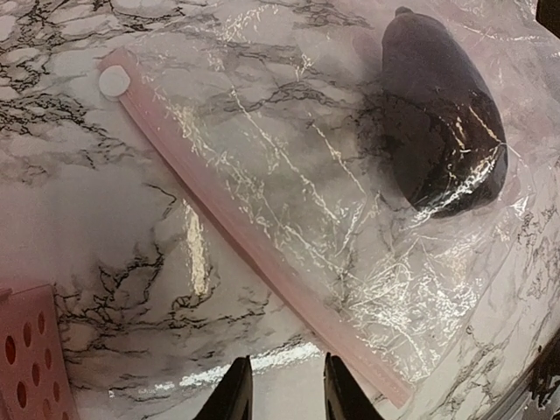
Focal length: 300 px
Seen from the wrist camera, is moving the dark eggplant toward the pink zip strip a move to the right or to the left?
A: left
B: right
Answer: A: left
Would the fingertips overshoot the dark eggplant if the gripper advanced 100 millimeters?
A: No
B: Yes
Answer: B: Yes
